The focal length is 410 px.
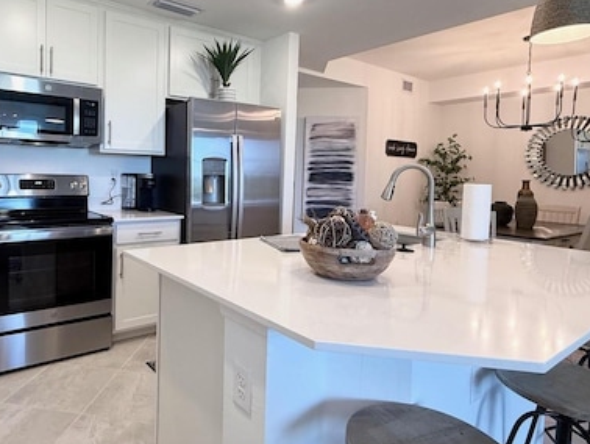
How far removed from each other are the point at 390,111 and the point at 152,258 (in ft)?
17.5

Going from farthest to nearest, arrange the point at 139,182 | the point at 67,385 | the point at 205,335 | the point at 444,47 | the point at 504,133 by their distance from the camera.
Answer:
the point at 504,133 > the point at 444,47 > the point at 139,182 > the point at 67,385 > the point at 205,335

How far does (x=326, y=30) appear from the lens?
11.2 ft

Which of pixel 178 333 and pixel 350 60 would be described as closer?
pixel 178 333

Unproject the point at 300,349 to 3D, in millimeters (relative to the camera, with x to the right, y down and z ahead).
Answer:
(0, 327, 1135)

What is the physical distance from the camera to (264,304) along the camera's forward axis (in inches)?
41.7

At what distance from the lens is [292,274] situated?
1403mm

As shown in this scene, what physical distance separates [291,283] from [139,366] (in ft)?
5.88

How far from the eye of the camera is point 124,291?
276 centimetres

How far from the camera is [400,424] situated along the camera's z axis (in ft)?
3.85

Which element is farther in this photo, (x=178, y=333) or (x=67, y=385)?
(x=67, y=385)

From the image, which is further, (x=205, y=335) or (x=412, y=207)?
(x=412, y=207)

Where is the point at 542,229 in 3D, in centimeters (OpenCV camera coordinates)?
(224, 3, 441)

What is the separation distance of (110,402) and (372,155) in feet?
15.4

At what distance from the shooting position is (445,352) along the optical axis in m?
0.87

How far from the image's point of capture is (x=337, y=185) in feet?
19.0

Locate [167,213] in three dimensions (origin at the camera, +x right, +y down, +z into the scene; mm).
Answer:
(-1008, -70, 3107)

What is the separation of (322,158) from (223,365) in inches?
185

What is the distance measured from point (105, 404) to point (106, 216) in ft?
3.88

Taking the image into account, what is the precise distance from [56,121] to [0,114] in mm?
344

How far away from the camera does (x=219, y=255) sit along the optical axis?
5.28ft

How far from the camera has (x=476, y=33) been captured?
4.45 meters

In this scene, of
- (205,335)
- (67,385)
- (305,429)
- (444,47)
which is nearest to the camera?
(305,429)
